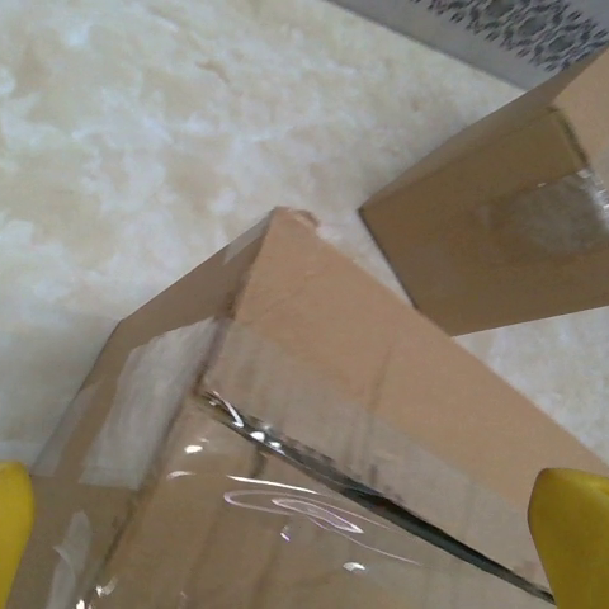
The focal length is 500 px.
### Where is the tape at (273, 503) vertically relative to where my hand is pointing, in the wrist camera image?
Down by 3.3 cm

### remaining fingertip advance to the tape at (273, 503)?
2.7 cm

